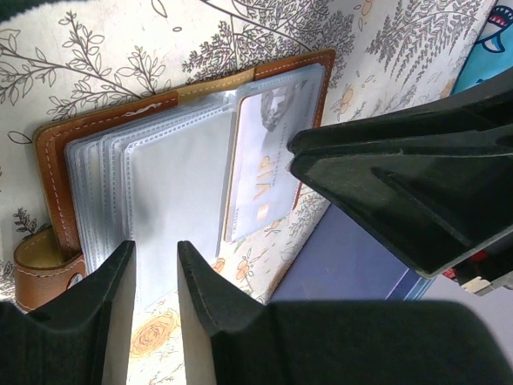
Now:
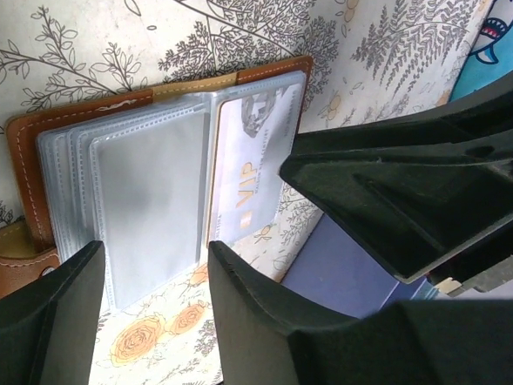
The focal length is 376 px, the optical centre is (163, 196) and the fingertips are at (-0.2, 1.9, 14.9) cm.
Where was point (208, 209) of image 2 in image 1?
[228, 204]
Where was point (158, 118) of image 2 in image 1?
[187, 120]
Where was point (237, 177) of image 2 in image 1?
[255, 170]
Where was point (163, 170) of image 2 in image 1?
[191, 171]
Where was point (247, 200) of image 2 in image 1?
[265, 193]
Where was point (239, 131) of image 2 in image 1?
[258, 126]
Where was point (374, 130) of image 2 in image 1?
[392, 121]
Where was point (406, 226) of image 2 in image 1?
[429, 220]
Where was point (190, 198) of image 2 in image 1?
[214, 195]
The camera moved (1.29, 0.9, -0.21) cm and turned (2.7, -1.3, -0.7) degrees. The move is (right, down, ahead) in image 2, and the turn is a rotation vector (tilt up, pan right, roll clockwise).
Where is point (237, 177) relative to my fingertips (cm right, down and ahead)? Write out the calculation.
Same point in image 1: (255, 170)
Lens distortion: small
Corrected for the turn = (255, 170) rotated by (-2.7, 1.3, 0.7) degrees = (264, 189)
Shift in x = 264 - 237 = 27 px
Pixels from centre = 264 - 163 = 101 px
Depth = (focal length * move right - pixels from centre * move ahead) / shift = (376 * 1.29 - 101 * (-0.21)) / 27 = (485.04 - (-21.21)) / 27 = 506.25 / 27 = 18.8 cm
Right of the camera = (x - centre x) * depth / focal length = (237 - 163) * 18.8 / 376 = 3.7 cm
Down from the camera = (y - centre y) * depth / focal length = (177 - 196) * 18.8 / 376 = -0.9 cm
From the fingertips = (right, down, depth) - fingertips = (3.7, -0.9, 18.8) - (-0.2, 1.9, 14.9) = (3.9, -2.8, 3.9) cm
Between the fingers? no
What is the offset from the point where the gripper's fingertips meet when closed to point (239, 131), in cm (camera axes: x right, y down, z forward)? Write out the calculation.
Same point in image 1: (258, 126)
Lens distortion: small
Corrected for the turn = (258, 126) rotated by (-2.7, 1.3, 0.7) degrees = (267, 145)
Shift in x = 267 - 239 = 28 px
Pixels from centre = 267 - 163 = 104 px
Depth = (focal length * move right - pixels from centre * move ahead) / shift = (376 * 1.29 - 104 * (-0.21)) / 28 = (485.04 - (-21.84)) / 28 = 506.88 / 28 = 18.1 cm
Right of the camera = (x - centre x) * depth / focal length = (239 - 163) * 18.1 / 376 = 3.7 cm
Down from the camera = (y - centre y) * depth / focal length = (131 - 196) * 18.1 / 376 = -3.1 cm
From the fingertips = (right, down, depth) - fingertips = (3.7, -3.1, 18.1) - (-0.2, 1.9, 14.9) = (3.9, -5.0, 3.2) cm
Between the fingers? no
